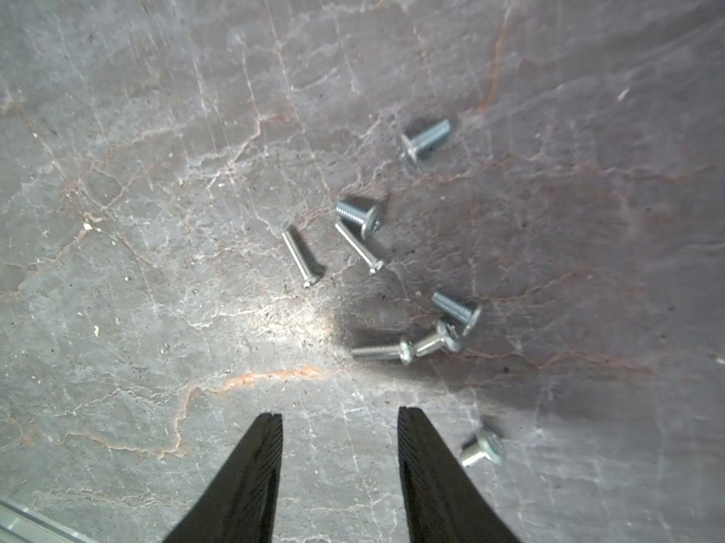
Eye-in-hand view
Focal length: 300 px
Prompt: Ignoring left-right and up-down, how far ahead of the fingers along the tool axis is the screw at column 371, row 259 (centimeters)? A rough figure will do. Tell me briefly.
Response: About 4 centimeters.

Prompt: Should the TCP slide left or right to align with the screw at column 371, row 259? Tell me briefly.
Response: Should be right.

